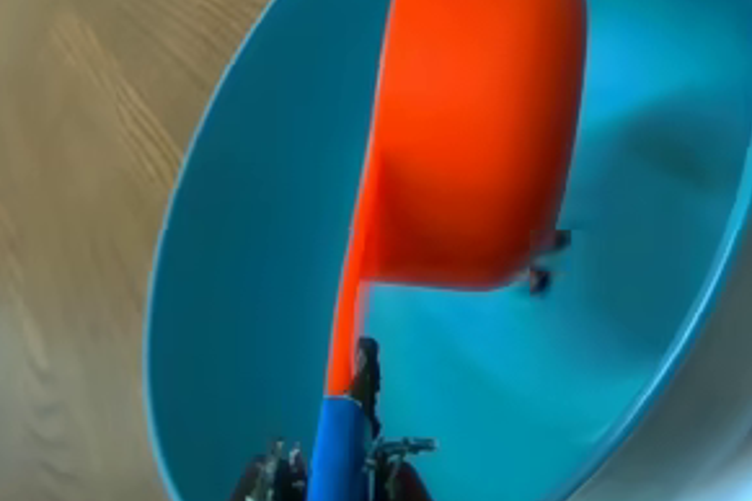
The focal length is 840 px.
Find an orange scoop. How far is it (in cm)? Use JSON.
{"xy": [487, 16], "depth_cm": 11.9}
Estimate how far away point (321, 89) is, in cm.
24.7
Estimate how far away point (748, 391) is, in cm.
13.2
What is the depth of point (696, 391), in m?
0.116
